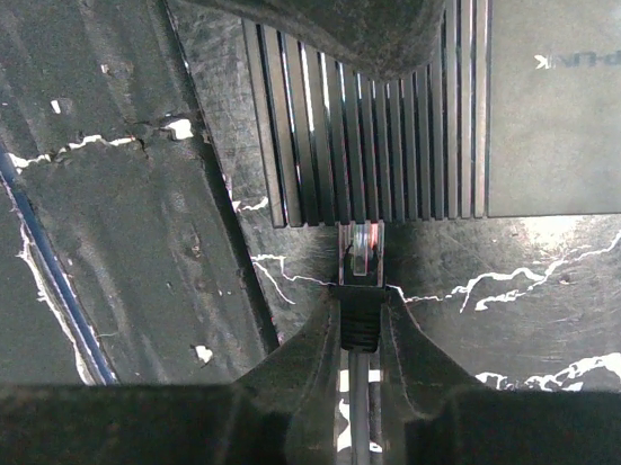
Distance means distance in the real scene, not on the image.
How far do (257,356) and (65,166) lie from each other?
85 millimetres

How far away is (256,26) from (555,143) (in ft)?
0.237

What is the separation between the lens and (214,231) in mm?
157

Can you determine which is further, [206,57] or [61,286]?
[61,286]

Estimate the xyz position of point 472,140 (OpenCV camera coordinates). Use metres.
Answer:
(0.036, -0.020, 0.103)

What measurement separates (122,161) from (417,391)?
0.384ft

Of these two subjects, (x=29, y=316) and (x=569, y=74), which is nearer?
(x=569, y=74)

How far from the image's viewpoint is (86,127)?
6.00 inches

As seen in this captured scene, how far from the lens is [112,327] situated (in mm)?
178

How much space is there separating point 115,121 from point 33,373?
0.335ft

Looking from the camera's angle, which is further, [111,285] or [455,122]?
[111,285]

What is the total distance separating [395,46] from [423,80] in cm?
1.9

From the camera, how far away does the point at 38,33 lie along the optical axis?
0.144 m

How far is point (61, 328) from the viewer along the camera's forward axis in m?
0.178

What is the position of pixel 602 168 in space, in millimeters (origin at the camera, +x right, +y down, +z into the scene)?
(63, -14, 99)

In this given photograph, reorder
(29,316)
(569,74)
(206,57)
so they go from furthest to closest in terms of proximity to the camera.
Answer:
(29,316) → (206,57) → (569,74)

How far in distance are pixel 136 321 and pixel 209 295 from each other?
2.9cm

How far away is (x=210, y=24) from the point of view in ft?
0.429

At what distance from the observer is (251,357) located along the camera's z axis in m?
0.172

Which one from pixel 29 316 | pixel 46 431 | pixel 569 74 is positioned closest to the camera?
pixel 46 431

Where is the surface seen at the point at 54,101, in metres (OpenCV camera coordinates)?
(-0.074, -0.038, 0.151)

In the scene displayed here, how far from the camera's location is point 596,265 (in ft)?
0.436

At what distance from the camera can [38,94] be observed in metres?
0.151
